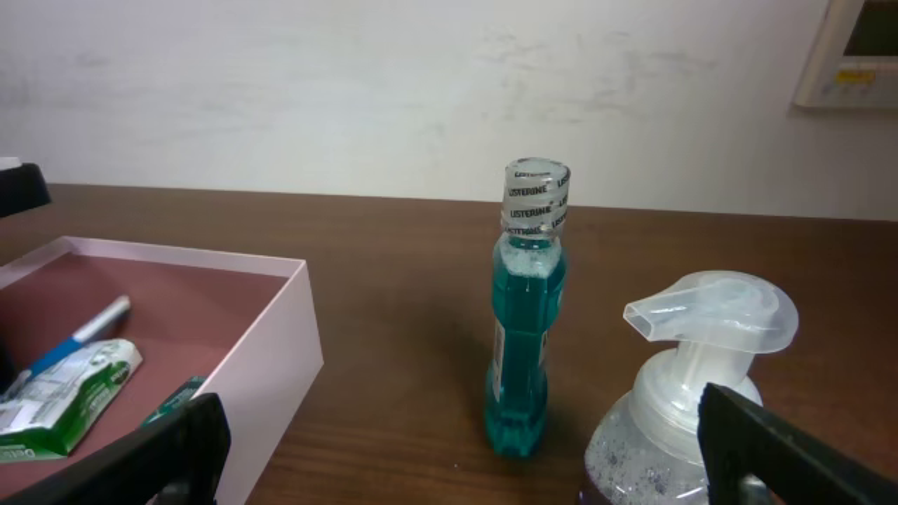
Out of the blue mouthwash bottle at (528,253) and the small bottle at (724,313), the TCP is closer to the small bottle.
